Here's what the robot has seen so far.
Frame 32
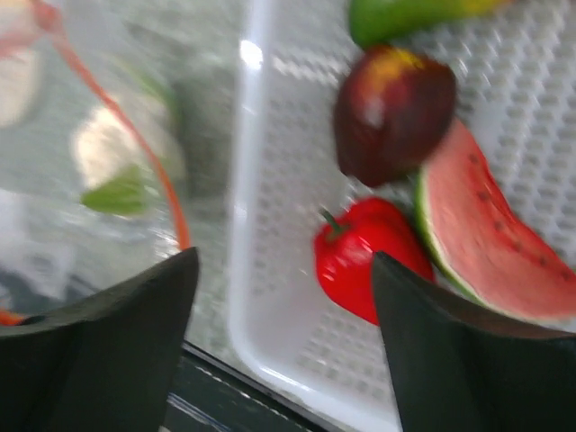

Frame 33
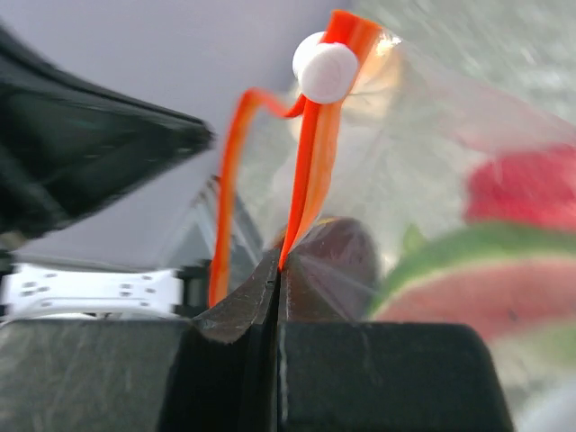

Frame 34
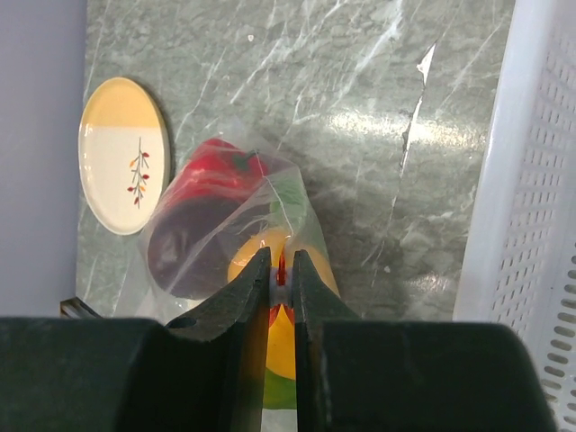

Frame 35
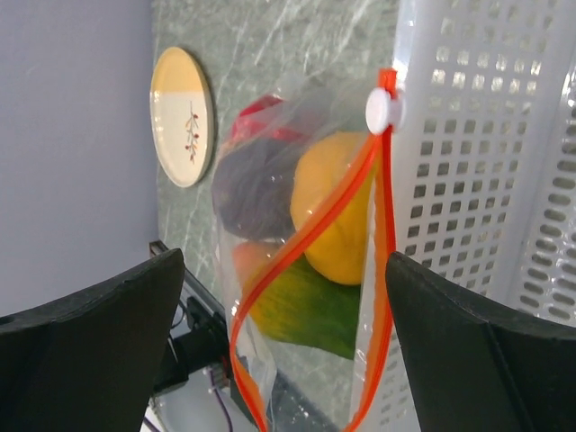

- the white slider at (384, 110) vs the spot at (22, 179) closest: The white slider at (384, 110).
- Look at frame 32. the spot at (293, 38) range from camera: 8.0 inches.
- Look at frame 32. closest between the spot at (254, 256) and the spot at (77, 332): The spot at (77, 332).
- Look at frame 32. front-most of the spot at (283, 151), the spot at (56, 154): The spot at (283, 151).
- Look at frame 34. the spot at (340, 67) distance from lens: 11.8 inches.
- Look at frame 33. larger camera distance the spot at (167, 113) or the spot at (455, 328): The spot at (167, 113).
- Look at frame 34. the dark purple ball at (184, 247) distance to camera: 9.3 inches.
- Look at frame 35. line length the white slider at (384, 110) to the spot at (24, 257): 28.3 inches.
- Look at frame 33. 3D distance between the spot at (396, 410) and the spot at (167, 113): 7.1 inches.
